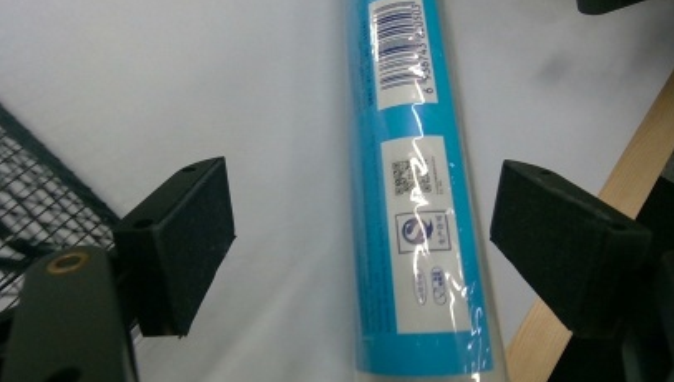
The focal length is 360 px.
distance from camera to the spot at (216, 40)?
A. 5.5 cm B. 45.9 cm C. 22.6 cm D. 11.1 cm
C
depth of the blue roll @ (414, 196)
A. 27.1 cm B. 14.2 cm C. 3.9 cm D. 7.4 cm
B
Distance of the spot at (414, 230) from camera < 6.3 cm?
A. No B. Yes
A
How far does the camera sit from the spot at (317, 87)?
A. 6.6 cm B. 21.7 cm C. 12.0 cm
B
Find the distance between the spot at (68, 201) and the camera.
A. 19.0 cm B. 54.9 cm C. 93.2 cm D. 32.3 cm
A
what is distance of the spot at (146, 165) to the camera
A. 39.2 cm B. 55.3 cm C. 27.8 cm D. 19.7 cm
D
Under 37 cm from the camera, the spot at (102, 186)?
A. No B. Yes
B
